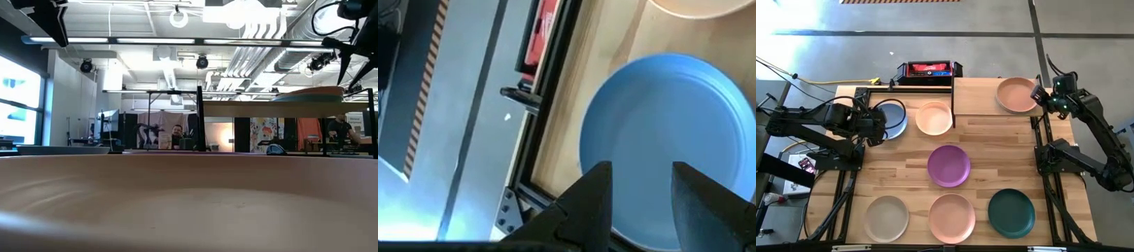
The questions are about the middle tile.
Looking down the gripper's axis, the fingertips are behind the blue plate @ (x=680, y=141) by 22.6 cm.
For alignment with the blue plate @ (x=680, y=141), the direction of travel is right.
